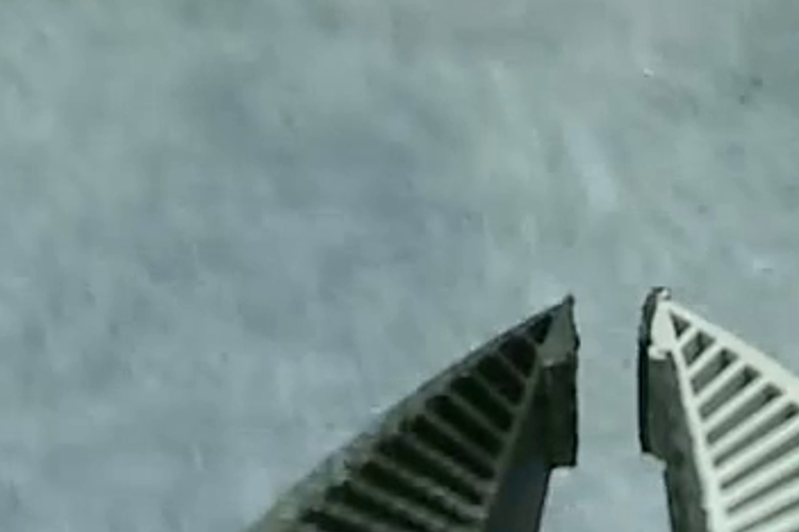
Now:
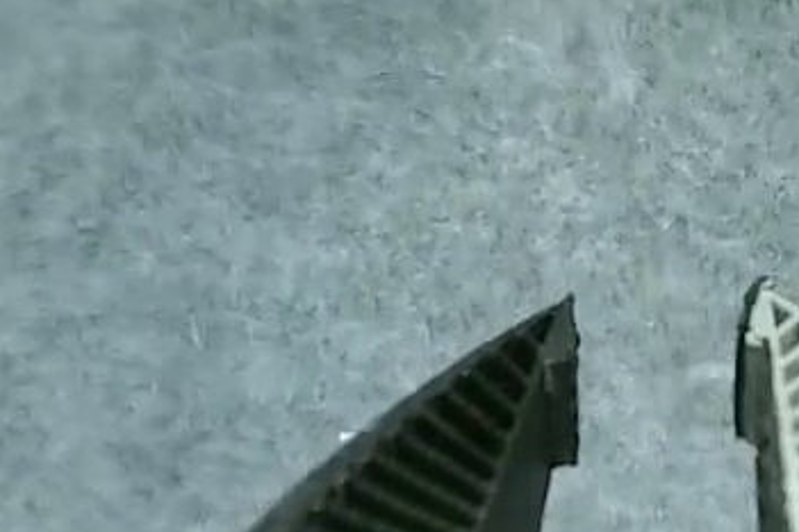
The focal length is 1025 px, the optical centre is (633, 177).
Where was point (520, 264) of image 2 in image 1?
hidden
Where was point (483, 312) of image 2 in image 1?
hidden
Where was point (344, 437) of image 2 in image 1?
out of view
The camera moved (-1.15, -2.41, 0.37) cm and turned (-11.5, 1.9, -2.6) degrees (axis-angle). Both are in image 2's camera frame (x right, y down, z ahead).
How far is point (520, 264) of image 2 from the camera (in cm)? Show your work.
In image 1: hidden, so can't triangulate
Depth ~ 22.2 cm
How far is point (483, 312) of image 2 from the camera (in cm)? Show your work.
In image 1: hidden, so can't triangulate
Depth ~ 22.2 cm
